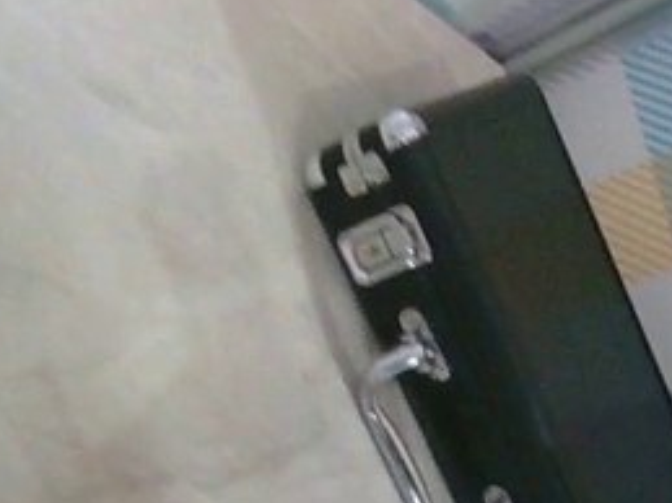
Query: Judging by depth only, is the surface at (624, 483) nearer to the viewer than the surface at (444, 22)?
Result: Yep.
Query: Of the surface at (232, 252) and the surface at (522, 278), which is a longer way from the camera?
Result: The surface at (522, 278).
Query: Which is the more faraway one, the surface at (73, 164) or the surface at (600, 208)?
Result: The surface at (600, 208).
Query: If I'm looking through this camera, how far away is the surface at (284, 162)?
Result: About 49.0 cm.
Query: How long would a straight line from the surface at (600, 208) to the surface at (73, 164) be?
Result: About 50.9 cm.
